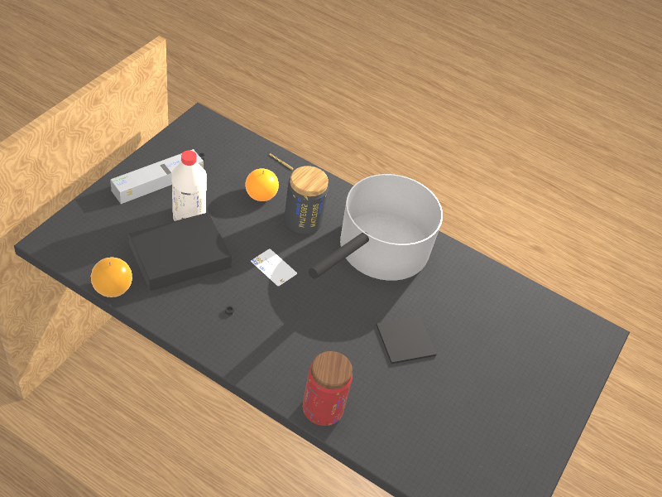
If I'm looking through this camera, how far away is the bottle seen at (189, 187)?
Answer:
5.5 ft
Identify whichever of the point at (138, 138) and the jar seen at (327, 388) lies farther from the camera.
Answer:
the point at (138, 138)
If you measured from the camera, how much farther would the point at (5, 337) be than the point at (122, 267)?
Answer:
1.3 ft
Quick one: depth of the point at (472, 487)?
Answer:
4.8 ft
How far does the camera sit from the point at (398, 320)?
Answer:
5.4 ft
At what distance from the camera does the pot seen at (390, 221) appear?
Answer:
6.0 ft
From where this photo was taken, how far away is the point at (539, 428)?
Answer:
5.1 ft
